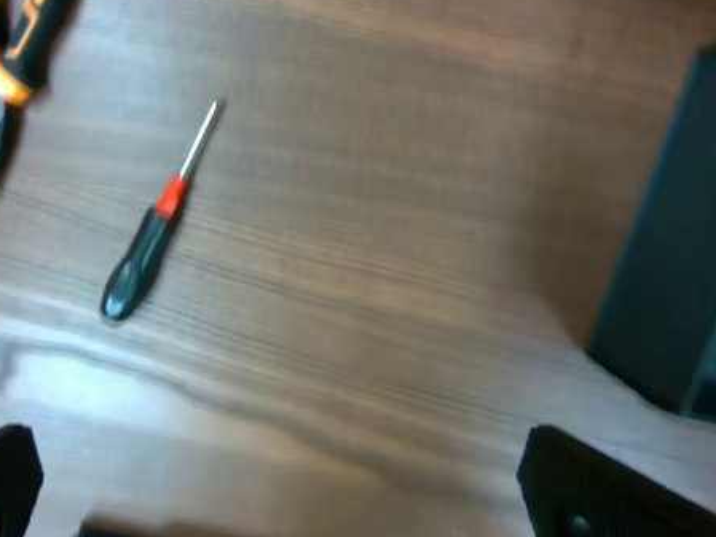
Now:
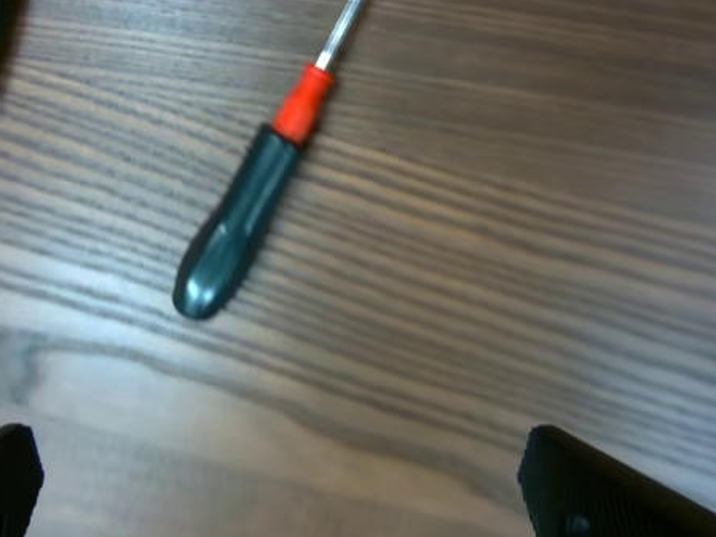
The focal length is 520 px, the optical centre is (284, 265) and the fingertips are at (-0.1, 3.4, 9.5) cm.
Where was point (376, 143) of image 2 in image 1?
[218, 214]
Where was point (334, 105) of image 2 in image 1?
[192, 194]
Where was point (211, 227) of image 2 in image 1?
[121, 265]
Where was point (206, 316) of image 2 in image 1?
[120, 321]
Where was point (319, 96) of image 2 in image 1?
[182, 189]
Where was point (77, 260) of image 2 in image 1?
[43, 290]
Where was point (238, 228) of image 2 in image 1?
[137, 265]
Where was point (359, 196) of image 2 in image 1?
[211, 244]
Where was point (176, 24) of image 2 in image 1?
[105, 154]
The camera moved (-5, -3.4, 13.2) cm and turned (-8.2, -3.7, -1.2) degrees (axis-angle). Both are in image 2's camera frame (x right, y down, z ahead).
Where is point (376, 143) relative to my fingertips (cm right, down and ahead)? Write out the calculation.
Same point in image 1: (218, 214)
Lens distortion: small
With the camera's turn undone = (218, 214) rotated by (8.2, 3.7, 1.2) degrees = (253, 137)
Parallax in x = 253 − 376 = -123 px
Pixels from centre = 253 − 284 = -31 px
Depth = (focal length × move right − pixels from centre × move ahead) / parallax = (520 × (-5) − (-31) × 13.2) / (-123) = (-2600 − (-409.2)) / (-123) = -2190.8 / (-123) = 17.8 cm
Right of the camera = (x − centre x) × depth / focal length = (376 − 284) × 17.8 / 520 = 3.1 cm
Down from the camera = (y − centre y) × depth / focal length = (143 − 265) × 17.8 / 520 = -4.2 cm
From the fingertips = (right, down, depth) − fingertips = (3.1, -4.2, 17.8) − (-0.1, 3.4, 9.5) = (3.2, -7.6, 8.3) cm
If I closed now, would that point be between the fingertips? no
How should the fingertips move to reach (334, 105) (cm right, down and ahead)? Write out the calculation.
Same point in image 1: (192, 194)
Lens distortion: small
With the camera's turn undone = (192, 194) rotated by (8.2, 3.7, 1.2) degrees = (226, 116)
Parallax in x = 226 − 334 = -108 px
Pixels from centre = 226 − 284 = -58 px
Depth = (focal length × move right − pixels from centre × move ahead) / parallax = (520 × (-5) − (-58) × 13.2) / (-108) = (-2600 − (-765.6)) / (-108) = -1834.4 / (-108) = 17.0 cm
Right of the camera = (x − centre x) × depth / focal length = (334 − 284) × 17.0 / 520 = 1.6 cm
Down from the camera = (y − centre y) × depth / focal length = (105 − 265) × 17.0 / 520 = -5.2 cm
From the fingertips = (right, down, depth) − fingertips = (1.6, -5.2, 17.0) − (-0.1, 3.4, 9.5) = (1.7, -8.6, 7.5) cm
If I closed now, would that point be between the fingertips? no
